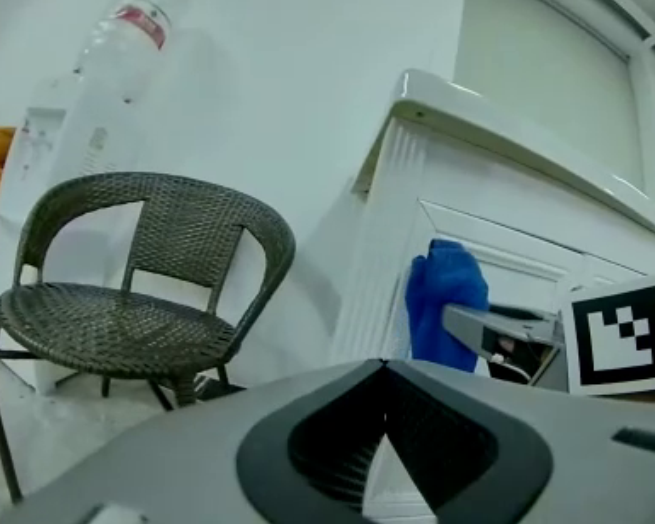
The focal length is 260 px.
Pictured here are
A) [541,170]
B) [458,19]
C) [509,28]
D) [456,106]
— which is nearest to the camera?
[456,106]

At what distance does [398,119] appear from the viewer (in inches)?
10.60

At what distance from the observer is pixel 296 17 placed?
77.3 centimetres

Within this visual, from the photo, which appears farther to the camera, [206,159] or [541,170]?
[206,159]

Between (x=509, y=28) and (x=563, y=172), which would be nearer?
(x=563, y=172)

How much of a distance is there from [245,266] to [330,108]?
571 mm

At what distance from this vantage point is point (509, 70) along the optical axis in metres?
0.843

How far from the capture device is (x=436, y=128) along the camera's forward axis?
265 millimetres

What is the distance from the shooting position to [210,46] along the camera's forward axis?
0.784 m

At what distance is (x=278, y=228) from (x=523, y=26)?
5.692 feet

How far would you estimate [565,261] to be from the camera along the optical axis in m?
0.275

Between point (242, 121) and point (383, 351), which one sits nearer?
point (383, 351)

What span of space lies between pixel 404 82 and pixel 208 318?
0.587 m

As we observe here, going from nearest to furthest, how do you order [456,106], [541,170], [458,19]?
[456,106] → [541,170] → [458,19]

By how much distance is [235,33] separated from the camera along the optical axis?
0.781 m

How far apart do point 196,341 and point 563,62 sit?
2.057 m

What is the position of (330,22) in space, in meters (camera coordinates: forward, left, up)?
(0.769, 0.036, 0.920)

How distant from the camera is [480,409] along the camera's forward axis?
0.062 m

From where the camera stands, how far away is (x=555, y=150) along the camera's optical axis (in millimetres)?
235

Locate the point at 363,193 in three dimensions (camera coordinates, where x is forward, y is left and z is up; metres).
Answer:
(0.768, -0.106, 0.213)

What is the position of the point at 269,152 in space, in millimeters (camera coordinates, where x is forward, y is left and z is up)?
(783, 193, 342)

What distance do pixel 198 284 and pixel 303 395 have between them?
68.0 centimetres

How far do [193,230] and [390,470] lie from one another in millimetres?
677
